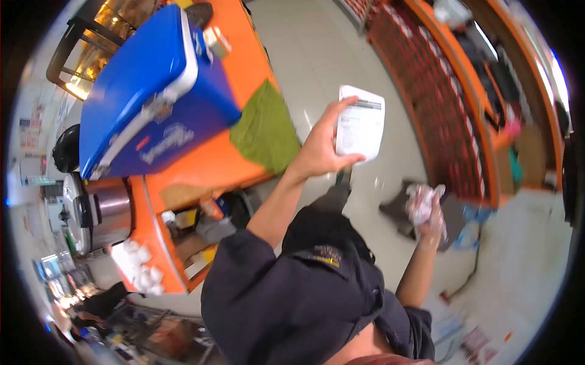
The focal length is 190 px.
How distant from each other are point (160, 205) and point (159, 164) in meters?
0.210

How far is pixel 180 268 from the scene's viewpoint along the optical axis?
69.3cm

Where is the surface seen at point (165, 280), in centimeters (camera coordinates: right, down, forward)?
(-64.1, 49.8, 65.7)

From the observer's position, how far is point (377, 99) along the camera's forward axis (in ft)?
0.865

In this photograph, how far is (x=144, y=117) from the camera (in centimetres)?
26.9

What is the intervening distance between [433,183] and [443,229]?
1044 millimetres

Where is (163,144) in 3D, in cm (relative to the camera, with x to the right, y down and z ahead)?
(-36.4, -10.1, 41.7)

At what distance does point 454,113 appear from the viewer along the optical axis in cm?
72.9

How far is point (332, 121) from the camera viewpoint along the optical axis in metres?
0.272

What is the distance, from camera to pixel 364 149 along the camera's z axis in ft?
0.984

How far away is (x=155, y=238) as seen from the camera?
65.3 centimetres

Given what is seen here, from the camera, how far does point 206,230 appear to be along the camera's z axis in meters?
0.954

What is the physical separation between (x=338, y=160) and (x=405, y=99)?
1332 millimetres

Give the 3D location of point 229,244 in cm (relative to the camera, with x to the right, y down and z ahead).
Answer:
(-12.8, 12.6, 33.6)

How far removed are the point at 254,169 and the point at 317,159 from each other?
1.137 ft

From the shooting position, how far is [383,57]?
1.247m
